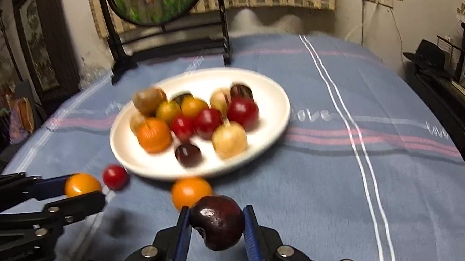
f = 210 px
Q1. distance from camera to the dark cherry at x=239, y=90 (m)? No need to be exact. Digits only.
A1. 0.28

Q2. distance camera the orange at x=188, y=191
Report lengths in m. No need to be exact. Digits only.
A2. 0.18

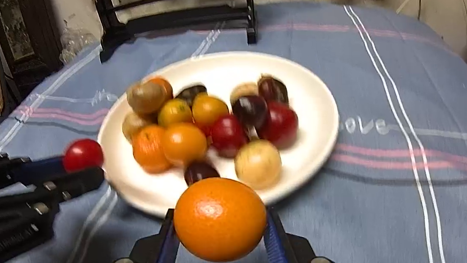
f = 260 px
Q3. distance from camera to the plate at x=153, y=193 (m)? No need to be exact. Digits only.
A3. 0.23

Q4. distance camera the dark fruit at x=228, y=134
Report lengths in m. No need to be exact. Digits only.
A4. 0.23

